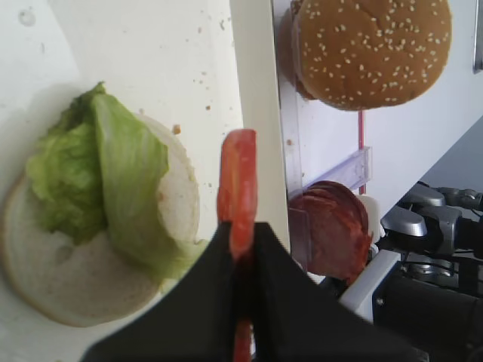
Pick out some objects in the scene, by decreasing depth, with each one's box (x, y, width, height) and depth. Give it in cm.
clear plastic container: [272, 0, 99, 268], 32.3 cm
stacked salami slices: [291, 181, 81, 103], 24.4 cm
sesame burger bun: [277, 0, 38, 100], 22.4 cm
sesame burger bun: [293, 0, 159, 110], 20.7 cm
white cutting board: [0, 0, 243, 362], 19.0 cm
bread bun half: [0, 117, 199, 210], 15.3 cm
green lettuce leaf: [91, 94, 106, 187], 14.5 cm
green lettuce leaf: [26, 84, 81, 160], 13.7 cm

